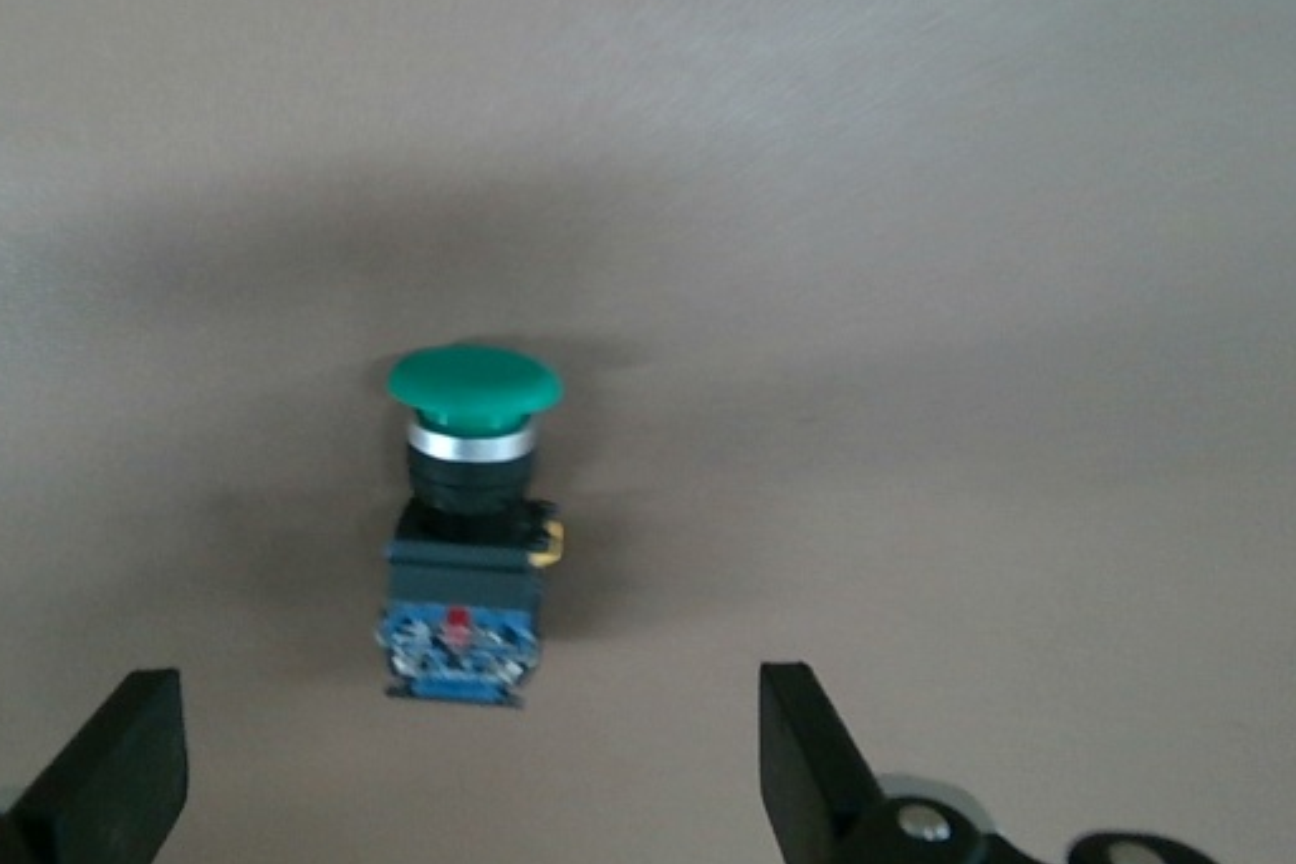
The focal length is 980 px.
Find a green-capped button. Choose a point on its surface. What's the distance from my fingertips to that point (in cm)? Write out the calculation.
Where the fingertips would meet: pixel (472, 683), depth ≈ 16.4 cm
Green-capped button: pixel (466, 387), depth ≈ 21.5 cm
Forward = object depth - fingertip depth = 21.5 - 16.4 = 5.1 cm
Right of the fingertips ≈ -0.5 cm
Down from the fingertips ≈ -4.6 cm
Total distance = √(forward² + right² + down²) = √(5.1² + (-0.5)² + (-4.6)²) = 6.9 cm
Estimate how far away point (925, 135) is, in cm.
22.2
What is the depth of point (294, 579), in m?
0.248
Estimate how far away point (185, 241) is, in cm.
23.2
